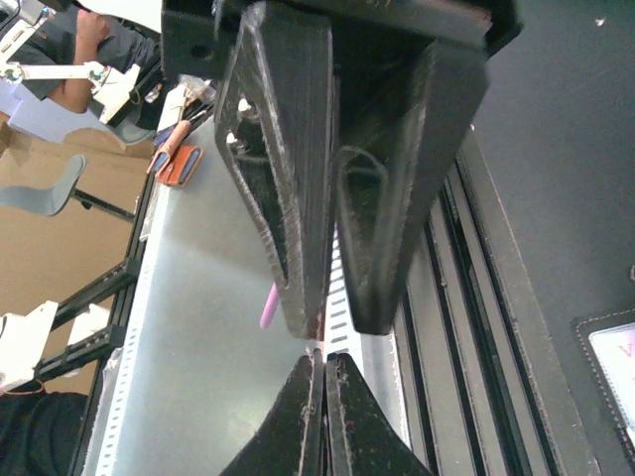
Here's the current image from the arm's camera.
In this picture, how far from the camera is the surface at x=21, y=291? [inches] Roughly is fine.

91 inches

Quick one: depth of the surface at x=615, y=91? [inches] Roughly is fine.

10 inches

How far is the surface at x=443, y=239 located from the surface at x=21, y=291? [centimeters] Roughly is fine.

274 centimeters

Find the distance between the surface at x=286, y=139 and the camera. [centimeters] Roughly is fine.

9 centimeters

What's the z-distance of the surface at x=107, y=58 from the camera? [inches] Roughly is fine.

46 inches

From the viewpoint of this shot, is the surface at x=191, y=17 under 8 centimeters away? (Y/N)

N

